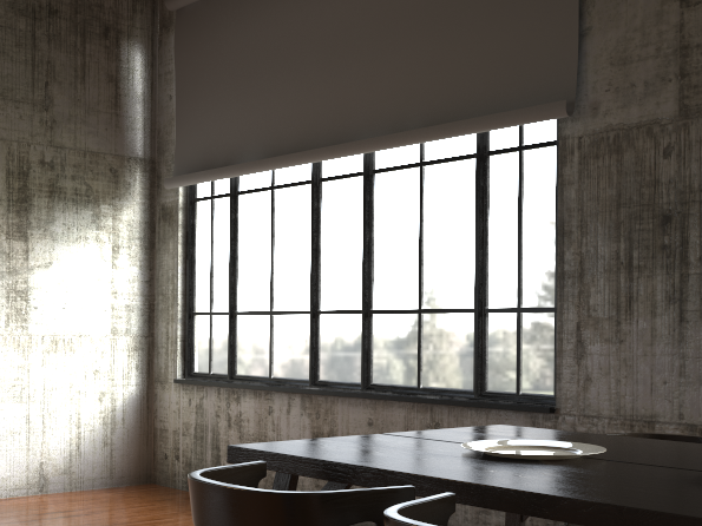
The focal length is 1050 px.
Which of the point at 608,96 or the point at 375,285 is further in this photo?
the point at 375,285

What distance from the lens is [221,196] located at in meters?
9.26

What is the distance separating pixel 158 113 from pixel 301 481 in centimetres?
389

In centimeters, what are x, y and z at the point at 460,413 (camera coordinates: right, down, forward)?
(73, 100, 687)

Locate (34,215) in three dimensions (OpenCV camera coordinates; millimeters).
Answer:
(-2739, -411, 9087)

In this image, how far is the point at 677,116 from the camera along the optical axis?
19.1 feet

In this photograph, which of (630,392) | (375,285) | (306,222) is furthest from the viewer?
(306,222)

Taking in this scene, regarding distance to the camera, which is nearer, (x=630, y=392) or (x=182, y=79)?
(x=630, y=392)

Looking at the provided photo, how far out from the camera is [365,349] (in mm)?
7715

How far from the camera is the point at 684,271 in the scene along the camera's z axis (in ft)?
18.7

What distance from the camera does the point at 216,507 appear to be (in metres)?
3.06

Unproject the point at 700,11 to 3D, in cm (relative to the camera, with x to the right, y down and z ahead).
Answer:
(189, -136, 575)

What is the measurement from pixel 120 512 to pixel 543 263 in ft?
12.9

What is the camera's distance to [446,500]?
2.89 meters

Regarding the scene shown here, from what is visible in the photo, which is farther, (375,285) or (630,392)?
(375,285)

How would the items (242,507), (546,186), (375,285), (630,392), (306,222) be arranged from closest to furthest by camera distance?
1. (242,507)
2. (630,392)
3. (546,186)
4. (375,285)
5. (306,222)

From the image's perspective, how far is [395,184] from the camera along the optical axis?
7.61 meters

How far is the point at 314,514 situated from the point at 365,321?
4.84 m

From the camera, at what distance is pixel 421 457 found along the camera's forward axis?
3676 mm

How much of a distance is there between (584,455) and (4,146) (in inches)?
261

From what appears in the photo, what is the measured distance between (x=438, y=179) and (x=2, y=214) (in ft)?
12.8

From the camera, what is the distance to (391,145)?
7313 mm

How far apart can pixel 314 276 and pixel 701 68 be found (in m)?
3.50
